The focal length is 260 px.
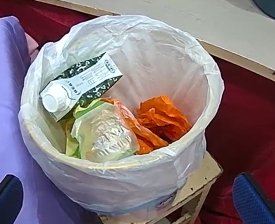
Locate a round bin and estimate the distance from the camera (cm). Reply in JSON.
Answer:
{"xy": [194, 79], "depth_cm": 36.0}

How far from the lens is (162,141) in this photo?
36.3 cm

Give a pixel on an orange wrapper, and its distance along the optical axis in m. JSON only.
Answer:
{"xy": [162, 119], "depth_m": 0.392}

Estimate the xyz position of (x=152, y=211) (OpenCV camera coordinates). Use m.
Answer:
(0.027, 0.181, 0.448)

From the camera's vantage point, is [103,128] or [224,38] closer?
[103,128]

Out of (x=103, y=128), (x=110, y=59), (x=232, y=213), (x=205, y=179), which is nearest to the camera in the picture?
(x=103, y=128)

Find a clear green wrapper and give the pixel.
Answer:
[103, 133]

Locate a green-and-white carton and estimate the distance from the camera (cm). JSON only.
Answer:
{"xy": [80, 83], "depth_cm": 35.6}

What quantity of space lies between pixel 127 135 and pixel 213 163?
0.275 metres

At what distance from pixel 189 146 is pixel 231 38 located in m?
0.191

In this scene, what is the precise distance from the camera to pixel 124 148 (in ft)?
1.051

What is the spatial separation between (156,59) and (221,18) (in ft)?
0.430

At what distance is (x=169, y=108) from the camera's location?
15.55 inches

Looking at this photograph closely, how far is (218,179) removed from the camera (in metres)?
0.659

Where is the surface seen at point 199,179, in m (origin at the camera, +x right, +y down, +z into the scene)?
(0.126, 0.137, 0.507)

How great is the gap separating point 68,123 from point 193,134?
0.535 feet

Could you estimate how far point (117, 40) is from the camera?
1.327 feet

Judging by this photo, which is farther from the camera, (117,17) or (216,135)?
(216,135)

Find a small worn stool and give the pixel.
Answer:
(162,222)

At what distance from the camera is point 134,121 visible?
0.335 m

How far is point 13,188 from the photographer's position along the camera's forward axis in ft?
0.329

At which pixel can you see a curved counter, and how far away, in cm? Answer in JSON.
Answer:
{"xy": [169, 8], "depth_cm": 42.9}

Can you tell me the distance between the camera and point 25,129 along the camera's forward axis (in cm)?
28.6
